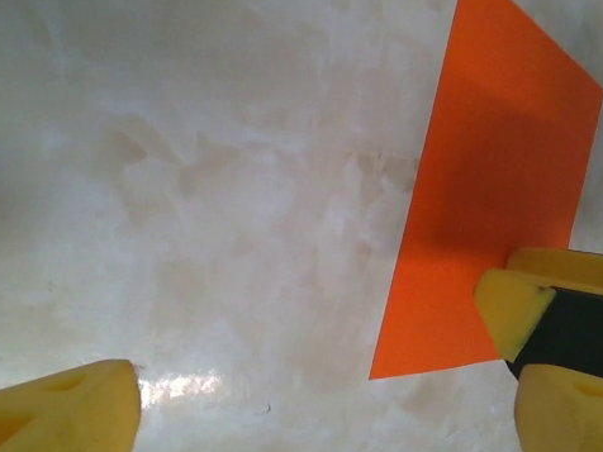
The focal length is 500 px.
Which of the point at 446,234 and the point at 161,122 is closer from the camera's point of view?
the point at 161,122

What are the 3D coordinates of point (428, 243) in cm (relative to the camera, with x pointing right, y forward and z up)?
(6.1, 23.8, -0.8)

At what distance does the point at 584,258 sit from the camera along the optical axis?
0.27 meters

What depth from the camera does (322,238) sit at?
19.2cm

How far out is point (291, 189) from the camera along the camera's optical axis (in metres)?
0.18

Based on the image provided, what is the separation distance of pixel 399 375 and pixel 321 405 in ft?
0.17

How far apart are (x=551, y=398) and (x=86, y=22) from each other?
0.428ft

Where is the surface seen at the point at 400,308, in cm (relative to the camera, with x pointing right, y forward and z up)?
(4.7, 23.3, -3.8)

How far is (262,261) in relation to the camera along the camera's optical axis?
17.5 cm

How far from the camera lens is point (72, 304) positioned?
0.14m

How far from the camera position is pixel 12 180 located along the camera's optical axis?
12.1 cm

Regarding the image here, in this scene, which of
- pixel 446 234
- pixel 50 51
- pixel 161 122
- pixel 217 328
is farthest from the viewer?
pixel 446 234

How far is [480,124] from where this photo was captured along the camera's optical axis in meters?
0.25

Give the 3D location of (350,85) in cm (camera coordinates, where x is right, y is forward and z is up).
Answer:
(1.8, 18.4, 5.3)

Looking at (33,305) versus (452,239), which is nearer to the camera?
(33,305)

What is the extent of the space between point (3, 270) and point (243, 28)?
9.4 centimetres

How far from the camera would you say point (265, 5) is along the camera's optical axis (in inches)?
6.06

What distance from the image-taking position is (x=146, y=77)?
136mm

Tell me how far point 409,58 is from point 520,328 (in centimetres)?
11.6

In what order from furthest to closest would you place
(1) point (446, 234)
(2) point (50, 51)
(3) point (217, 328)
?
(1) point (446, 234) > (3) point (217, 328) > (2) point (50, 51)

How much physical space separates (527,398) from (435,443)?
0.707 ft

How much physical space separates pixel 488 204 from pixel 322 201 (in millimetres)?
123

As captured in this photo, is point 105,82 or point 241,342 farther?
point 241,342
